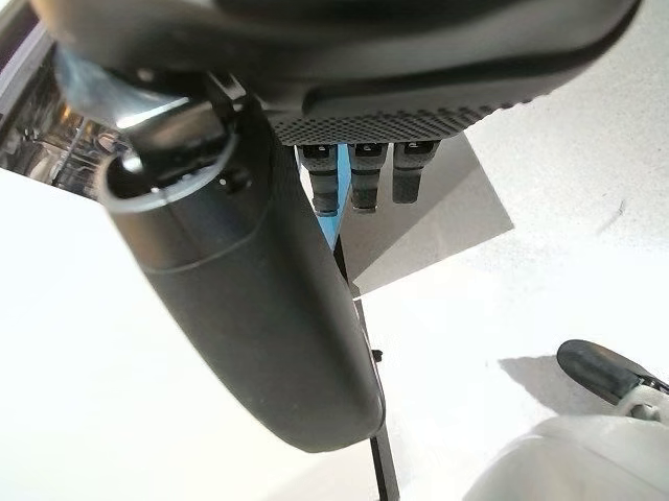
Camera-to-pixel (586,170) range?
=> 61.3 cm
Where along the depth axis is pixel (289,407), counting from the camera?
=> 8.0 cm
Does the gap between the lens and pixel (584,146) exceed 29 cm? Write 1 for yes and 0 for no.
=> 1
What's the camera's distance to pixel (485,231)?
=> 71.5 cm
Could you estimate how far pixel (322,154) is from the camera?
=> 13.3 cm
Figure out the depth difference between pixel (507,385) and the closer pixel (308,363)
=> 52.8 cm
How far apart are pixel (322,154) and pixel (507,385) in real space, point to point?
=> 64.4 cm
